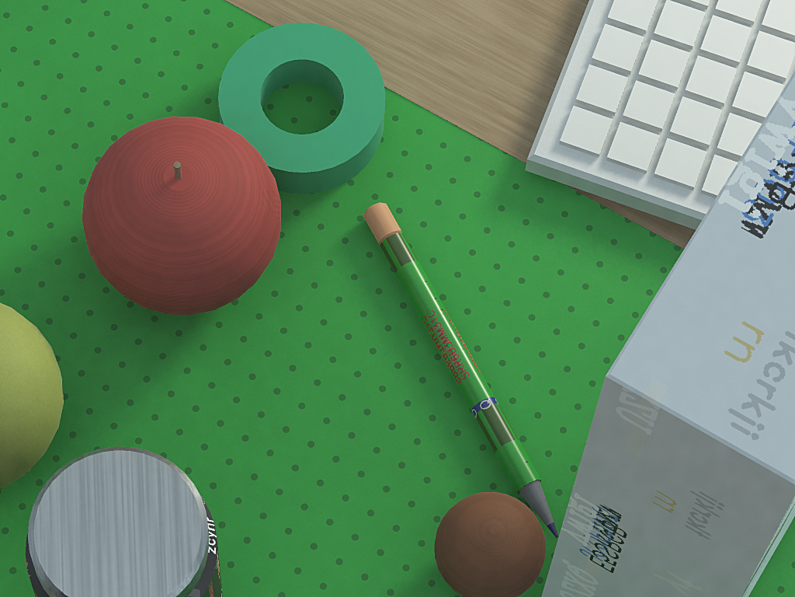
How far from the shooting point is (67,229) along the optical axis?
3.383ft

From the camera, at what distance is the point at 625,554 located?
804 mm

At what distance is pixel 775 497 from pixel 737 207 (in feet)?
0.253

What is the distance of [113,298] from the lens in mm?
1021

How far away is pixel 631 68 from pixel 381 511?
0.655ft

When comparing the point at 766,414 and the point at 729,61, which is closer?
the point at 766,414

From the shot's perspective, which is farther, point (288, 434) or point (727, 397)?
point (288, 434)

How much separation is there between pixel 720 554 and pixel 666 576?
0.043 metres

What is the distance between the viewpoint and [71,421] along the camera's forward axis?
1.002m

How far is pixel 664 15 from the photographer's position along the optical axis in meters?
1.055

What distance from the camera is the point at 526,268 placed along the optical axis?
1031 mm

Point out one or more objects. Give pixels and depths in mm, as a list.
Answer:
- pen [459, 360]: 1005 mm

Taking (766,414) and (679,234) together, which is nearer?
(766,414)

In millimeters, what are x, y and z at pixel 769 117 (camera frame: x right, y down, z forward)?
(100, -48, 726)

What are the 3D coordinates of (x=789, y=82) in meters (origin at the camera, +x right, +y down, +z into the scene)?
(0.106, -0.058, 0.731)

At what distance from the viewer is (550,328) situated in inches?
40.24

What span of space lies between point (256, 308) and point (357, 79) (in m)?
0.097

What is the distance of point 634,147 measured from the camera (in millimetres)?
1033
